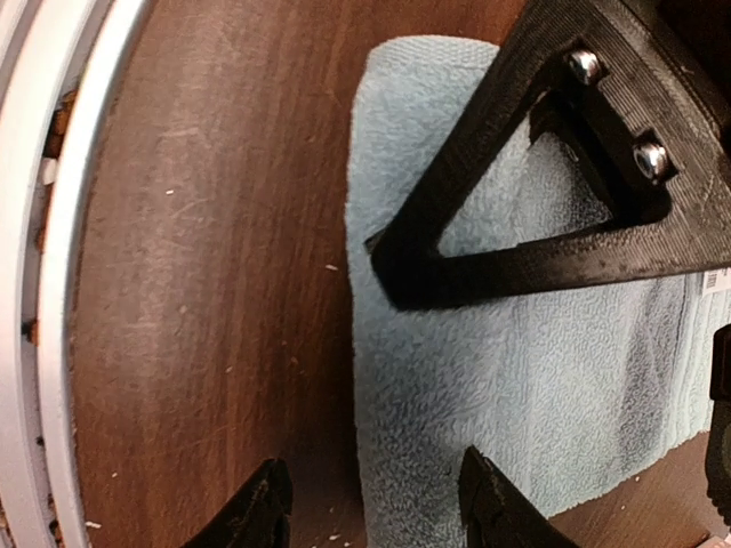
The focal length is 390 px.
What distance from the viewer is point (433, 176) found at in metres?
0.082

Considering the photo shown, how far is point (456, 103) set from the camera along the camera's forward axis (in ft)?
0.331

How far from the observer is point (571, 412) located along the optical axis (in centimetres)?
11.9

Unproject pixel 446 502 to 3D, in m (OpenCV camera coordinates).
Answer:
(0.022, 0.068, 0.099)

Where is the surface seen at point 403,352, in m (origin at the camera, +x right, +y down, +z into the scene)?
(0.009, 0.021, 0.100)

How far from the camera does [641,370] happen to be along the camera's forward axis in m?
0.130

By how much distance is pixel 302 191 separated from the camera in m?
0.103

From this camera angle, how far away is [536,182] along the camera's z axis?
0.108m

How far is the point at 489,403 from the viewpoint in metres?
0.105

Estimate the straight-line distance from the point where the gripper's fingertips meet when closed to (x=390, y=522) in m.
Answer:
0.021

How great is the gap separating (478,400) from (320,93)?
0.097 meters

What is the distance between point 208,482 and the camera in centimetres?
10.8

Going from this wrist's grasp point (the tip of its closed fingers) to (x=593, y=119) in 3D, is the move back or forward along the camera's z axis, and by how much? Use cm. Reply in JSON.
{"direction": "back", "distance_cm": 2.6}

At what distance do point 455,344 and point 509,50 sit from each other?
0.237 feet

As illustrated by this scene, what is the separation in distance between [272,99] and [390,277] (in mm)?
58

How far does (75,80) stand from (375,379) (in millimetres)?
125

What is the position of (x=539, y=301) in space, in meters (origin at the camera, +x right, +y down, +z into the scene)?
(0.052, 0.009, 0.111)

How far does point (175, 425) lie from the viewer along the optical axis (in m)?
0.103

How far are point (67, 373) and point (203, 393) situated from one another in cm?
4.7

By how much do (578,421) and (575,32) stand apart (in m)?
0.124

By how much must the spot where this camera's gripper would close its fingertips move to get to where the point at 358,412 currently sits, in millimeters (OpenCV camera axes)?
(-5, -14, 15)

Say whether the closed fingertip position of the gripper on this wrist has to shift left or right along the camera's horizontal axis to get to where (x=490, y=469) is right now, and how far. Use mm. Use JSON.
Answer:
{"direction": "right", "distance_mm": 26}

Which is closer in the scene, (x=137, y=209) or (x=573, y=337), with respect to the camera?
(x=137, y=209)

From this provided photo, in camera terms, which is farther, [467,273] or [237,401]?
[237,401]

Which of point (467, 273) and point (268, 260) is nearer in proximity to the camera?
point (467, 273)
